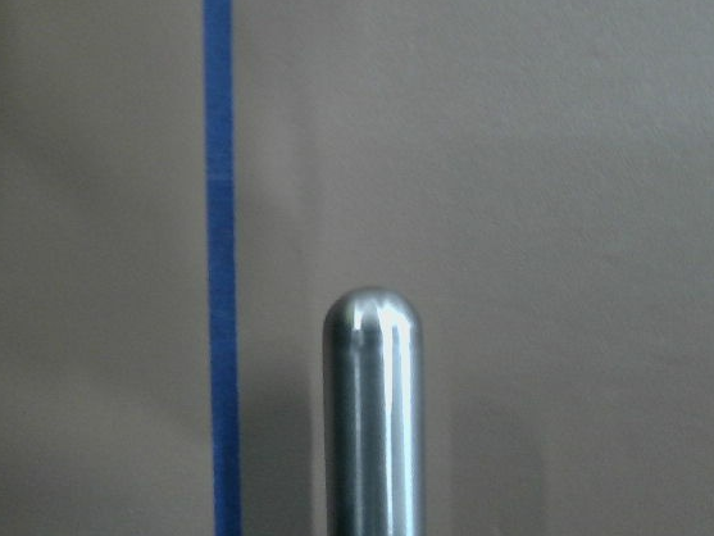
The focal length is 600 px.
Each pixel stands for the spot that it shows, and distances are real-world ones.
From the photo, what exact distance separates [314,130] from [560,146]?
3.03 inches

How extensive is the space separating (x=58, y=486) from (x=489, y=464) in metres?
0.152

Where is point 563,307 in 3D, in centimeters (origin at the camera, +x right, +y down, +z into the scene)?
(6.5, 1.2, 19.1)

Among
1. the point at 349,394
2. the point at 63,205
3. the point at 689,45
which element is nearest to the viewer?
the point at 349,394

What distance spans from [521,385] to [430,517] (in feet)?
0.177

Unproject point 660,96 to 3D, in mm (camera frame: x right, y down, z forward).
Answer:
(92, -52, 183)

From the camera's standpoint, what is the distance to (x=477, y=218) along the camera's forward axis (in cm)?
19.1

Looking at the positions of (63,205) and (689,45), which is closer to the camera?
(689,45)

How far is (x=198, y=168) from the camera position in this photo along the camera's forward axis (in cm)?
19.6

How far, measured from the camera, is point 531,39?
18.4 centimetres

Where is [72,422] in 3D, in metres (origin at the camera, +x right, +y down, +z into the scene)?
(-0.101, 0.055, 0.209)

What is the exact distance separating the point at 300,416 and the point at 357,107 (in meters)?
0.103

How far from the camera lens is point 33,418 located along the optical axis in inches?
8.26

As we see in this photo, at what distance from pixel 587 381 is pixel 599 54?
0.102 metres

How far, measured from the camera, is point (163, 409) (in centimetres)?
20.5

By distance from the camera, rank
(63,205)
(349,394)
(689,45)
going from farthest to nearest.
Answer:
(63,205), (689,45), (349,394)

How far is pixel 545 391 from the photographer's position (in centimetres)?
19.4

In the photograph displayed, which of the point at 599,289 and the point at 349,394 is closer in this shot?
the point at 349,394

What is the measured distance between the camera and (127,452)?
0.682 ft

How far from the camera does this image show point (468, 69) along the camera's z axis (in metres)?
0.186

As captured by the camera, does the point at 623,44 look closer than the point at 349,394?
No

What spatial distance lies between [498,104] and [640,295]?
0.074 metres

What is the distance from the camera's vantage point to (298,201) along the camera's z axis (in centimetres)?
19.3
